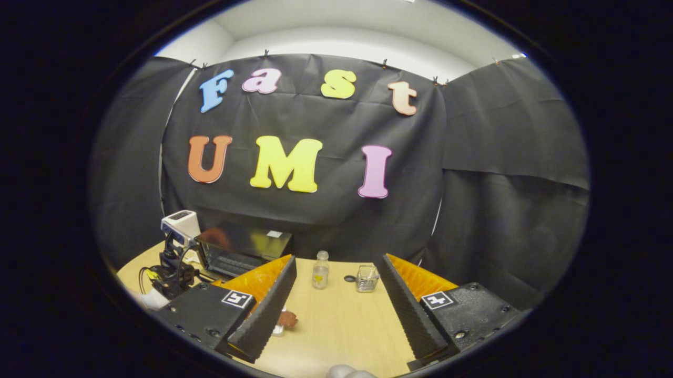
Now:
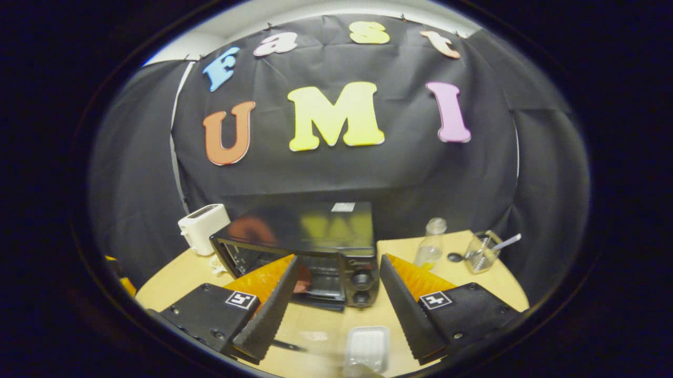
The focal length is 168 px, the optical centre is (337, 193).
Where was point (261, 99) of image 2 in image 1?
[237, 136]
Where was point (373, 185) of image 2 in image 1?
[302, 220]
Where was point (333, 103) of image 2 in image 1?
[287, 155]
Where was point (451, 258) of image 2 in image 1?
[348, 279]
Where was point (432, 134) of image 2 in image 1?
[353, 190]
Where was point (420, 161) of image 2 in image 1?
[340, 208]
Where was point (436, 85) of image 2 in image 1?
[370, 149]
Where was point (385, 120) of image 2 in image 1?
[321, 174]
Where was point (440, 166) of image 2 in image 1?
[356, 213]
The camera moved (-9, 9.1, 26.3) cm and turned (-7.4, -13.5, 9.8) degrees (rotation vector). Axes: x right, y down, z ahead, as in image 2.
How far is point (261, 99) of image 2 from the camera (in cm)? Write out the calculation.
Same point in image 1: (237, 136)
Lens distortion: too large to triangulate
Depth ≈ 55.0 cm
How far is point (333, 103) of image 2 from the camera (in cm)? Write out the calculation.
Same point in image 1: (287, 155)
Lens distortion: too large to triangulate
Depth ≈ 55.1 cm
